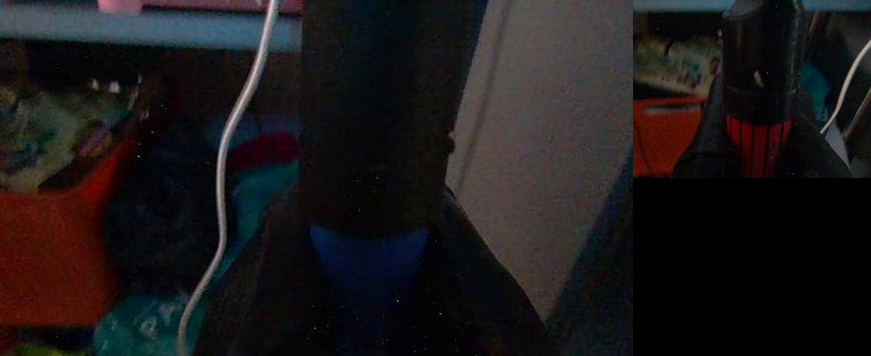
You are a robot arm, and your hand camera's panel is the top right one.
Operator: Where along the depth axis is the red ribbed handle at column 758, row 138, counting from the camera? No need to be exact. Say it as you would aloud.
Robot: six centimetres
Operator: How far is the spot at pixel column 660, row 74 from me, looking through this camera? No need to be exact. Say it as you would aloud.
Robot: forty-two centimetres
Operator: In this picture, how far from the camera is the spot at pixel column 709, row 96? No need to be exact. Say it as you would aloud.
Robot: eight centimetres
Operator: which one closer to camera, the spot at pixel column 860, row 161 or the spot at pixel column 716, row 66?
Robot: the spot at pixel column 716, row 66
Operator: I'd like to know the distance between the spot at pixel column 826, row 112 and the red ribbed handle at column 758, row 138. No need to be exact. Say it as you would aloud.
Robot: fifty-nine centimetres
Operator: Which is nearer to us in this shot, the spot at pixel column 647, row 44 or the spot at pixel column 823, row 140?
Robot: the spot at pixel column 823, row 140
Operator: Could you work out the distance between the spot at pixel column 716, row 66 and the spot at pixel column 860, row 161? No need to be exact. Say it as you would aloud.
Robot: fifty-one centimetres
